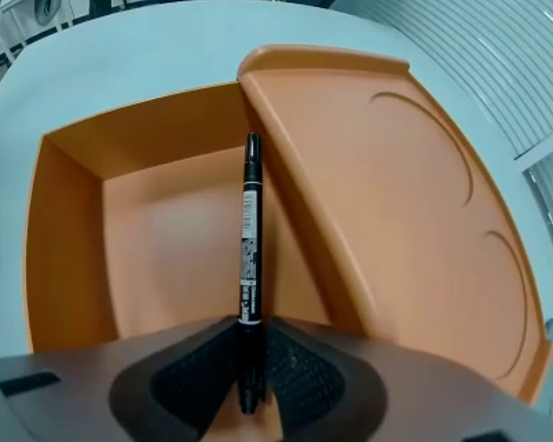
Prompt: What's the depth of the black pen in this frame? I need it in centimeters. Format: JSON
Response: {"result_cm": 10.7}

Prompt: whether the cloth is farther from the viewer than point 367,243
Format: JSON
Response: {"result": null}

